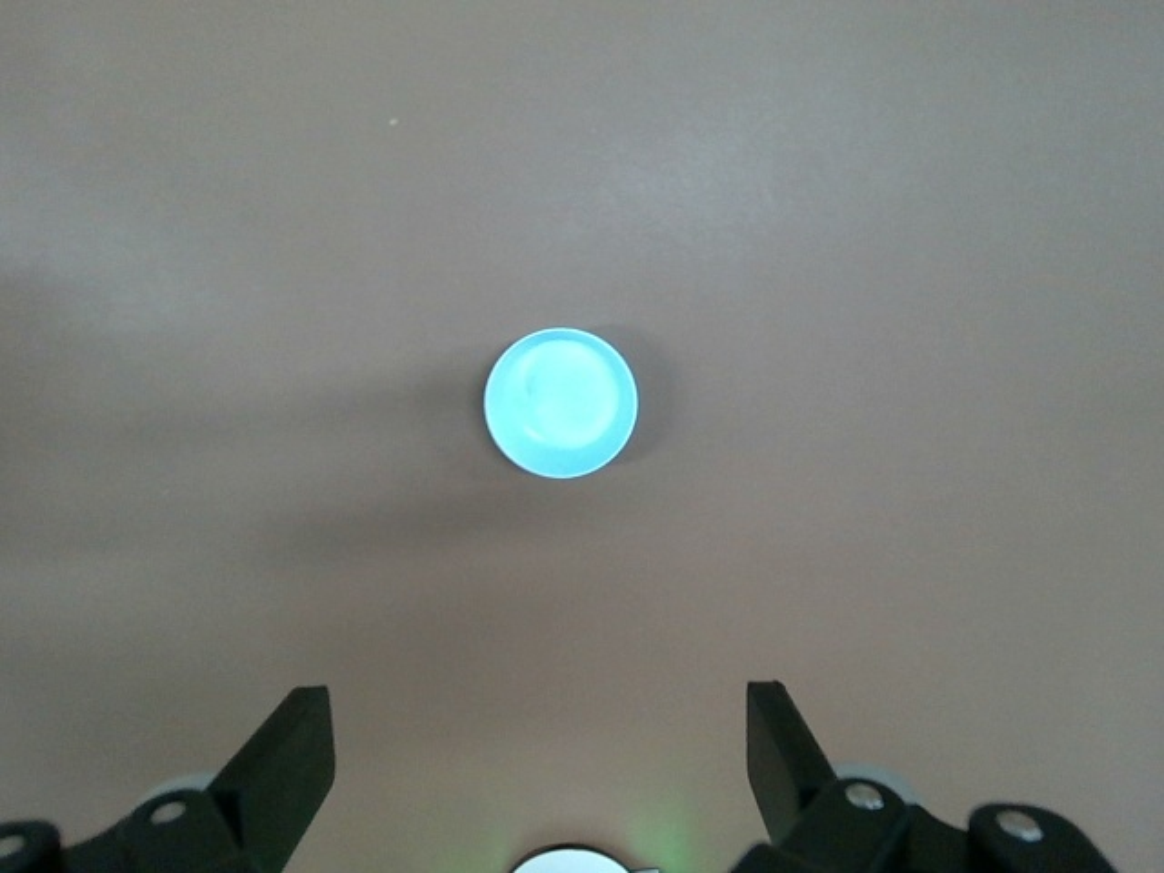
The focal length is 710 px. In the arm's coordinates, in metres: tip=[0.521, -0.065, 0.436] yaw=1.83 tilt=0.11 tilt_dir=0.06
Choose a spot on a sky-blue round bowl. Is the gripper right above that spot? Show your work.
Sky-blue round bowl: at (562, 401)
Going straight down, the gripper lands at: (579, 397)
Error right in the image ≈ -0.013 m
Error up in the image ≈ -0.004 m
Image right, in the arm's axes = (cos(yaw), sin(yaw)) = (cos(1.83), sin(1.83)) = (-0.256, 0.967)
Image up, in the arm's axes = (-sin(yaw), cos(yaw)) = (-0.967, -0.256)
Move = error right × image right + error up × image up = -0.013 × (-0.256, 0.967) + (-0.004) × (-0.967, -0.256) = (0.007, -0.012) m
Target = tip + move = (0.521, -0.065) + (0.007, -0.012) = (0.528, -0.077) m
Length of the move = √(0.007² + (-0.012)²) = 0.014 m
Lined up (within 0.02 m)? 0.014 < 0.02, so yes
